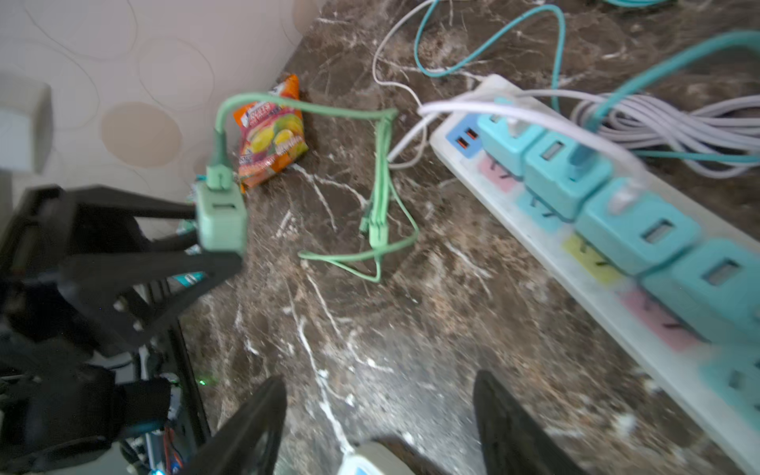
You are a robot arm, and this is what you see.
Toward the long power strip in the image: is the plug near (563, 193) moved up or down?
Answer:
Down.
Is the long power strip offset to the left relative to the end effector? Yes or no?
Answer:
No.
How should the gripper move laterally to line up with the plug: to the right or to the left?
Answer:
Right.
